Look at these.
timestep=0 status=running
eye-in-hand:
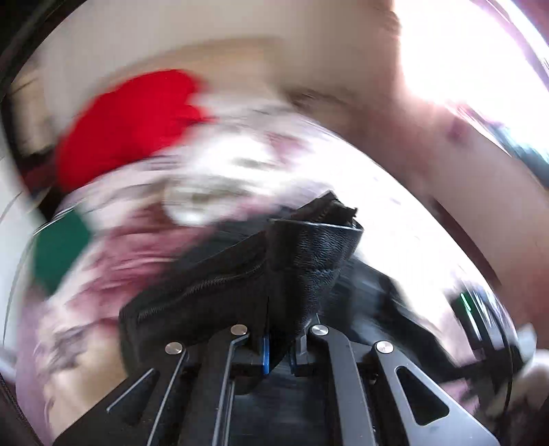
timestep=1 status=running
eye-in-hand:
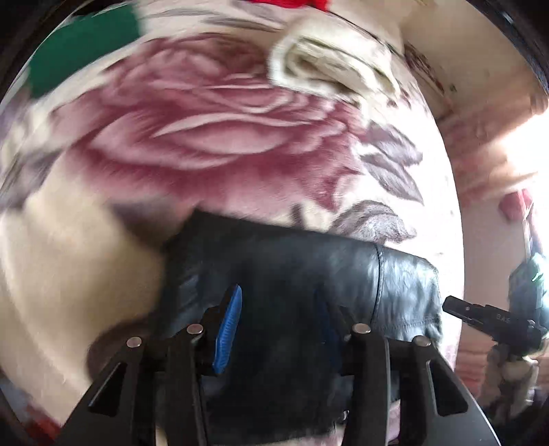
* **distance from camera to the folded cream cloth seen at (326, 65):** 26.4 cm
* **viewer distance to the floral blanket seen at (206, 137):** 23.1 cm
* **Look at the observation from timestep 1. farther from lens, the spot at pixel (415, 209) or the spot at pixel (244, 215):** the spot at pixel (415, 209)
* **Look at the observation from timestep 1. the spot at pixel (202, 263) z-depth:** 18.8 cm
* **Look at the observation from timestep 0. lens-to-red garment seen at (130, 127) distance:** 70.4 cm
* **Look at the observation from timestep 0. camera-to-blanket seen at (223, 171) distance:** 51.9 cm
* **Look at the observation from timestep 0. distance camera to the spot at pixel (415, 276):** 33.8 cm
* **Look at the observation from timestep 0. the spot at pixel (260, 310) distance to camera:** 8.8 cm
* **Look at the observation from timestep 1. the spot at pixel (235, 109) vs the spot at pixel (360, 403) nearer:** the spot at pixel (360, 403)
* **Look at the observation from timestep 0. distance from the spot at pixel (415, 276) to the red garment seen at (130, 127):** 115.3 cm
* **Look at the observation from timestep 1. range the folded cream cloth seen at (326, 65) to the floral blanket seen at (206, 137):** 24.2 cm
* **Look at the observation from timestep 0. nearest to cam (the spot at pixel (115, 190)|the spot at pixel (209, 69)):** the spot at pixel (115, 190)
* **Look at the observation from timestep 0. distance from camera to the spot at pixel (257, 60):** 113.9 cm
